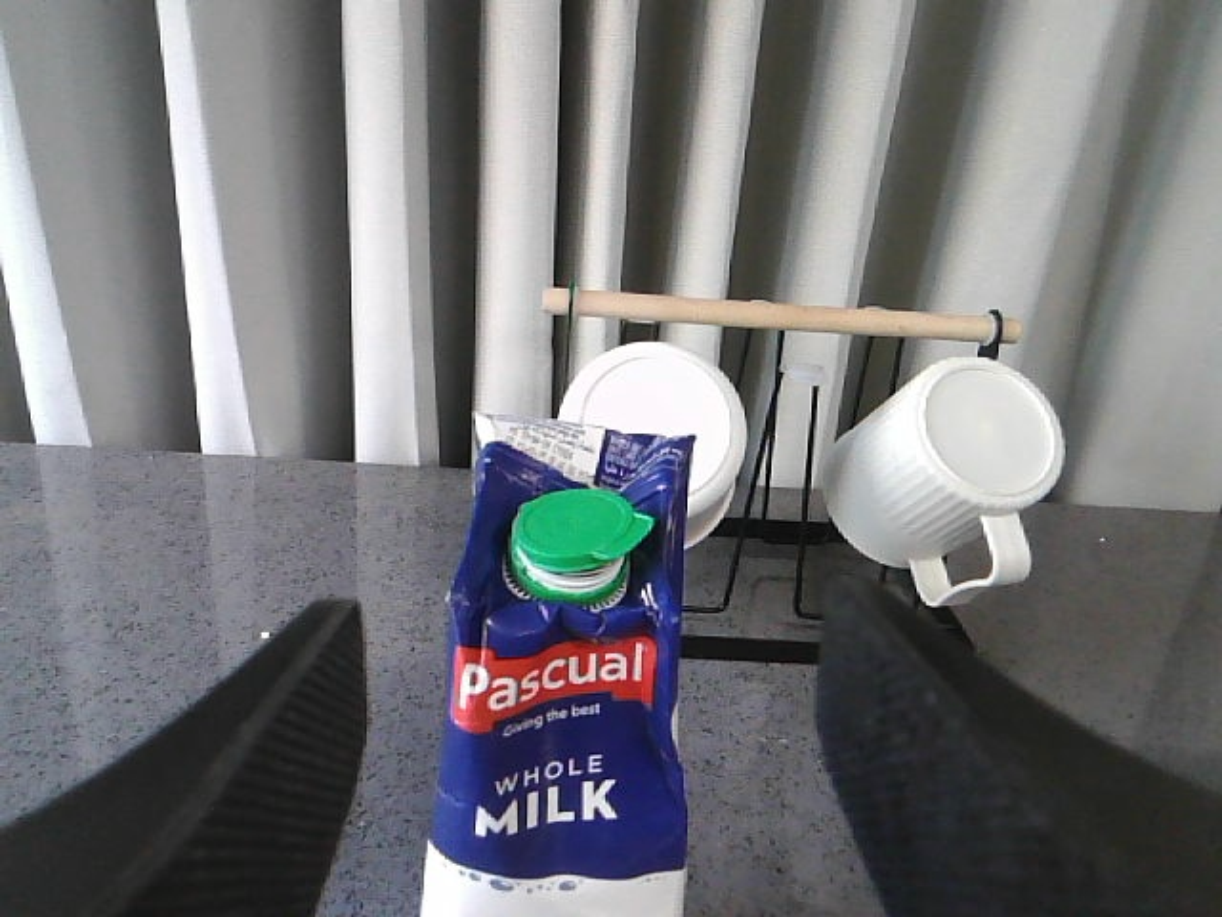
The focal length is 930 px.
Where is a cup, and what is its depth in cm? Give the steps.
Position in the image: (961, 449)
Edges: (871, 558), (1051, 409)
Apparent size = sqrt((1051 - 871)**2 + (558 - 409)**2) = 234 px
Actual size ~ 11.4 cm
Distance from the camera = focal length * actual size / apparent size = 930 * 11.4 / 234 = 45.3 cm
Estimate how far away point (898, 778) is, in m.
0.09
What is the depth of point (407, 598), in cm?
52.5
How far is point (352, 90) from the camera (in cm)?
55.9
